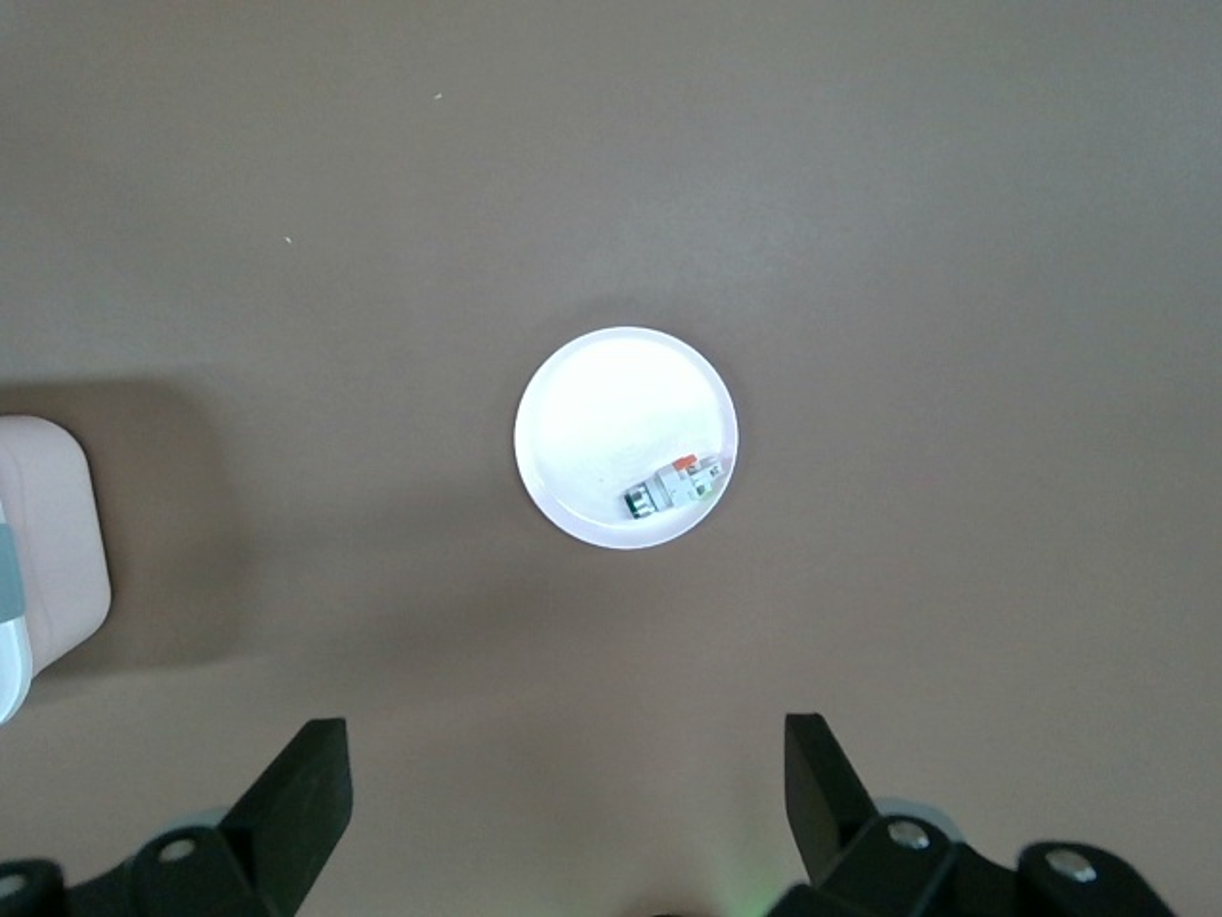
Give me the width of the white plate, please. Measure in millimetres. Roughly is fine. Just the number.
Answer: 183
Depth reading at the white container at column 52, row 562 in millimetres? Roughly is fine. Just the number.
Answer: 547
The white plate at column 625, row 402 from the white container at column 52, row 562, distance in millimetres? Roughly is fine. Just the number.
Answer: 453
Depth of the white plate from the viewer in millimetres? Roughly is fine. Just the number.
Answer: 620
